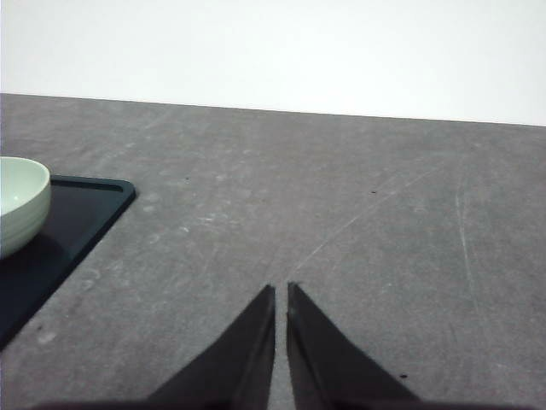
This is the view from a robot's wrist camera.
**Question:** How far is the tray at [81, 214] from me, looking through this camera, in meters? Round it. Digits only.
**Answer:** 0.39

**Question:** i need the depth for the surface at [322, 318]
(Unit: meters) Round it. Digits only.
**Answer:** 0.10

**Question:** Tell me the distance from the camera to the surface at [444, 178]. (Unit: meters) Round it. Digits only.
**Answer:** 0.50

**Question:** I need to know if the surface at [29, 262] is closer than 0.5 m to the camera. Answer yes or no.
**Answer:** Yes.

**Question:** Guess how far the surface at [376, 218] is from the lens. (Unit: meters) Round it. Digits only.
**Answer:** 0.41

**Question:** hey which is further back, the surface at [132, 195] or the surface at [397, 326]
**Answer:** surface at [132, 195]

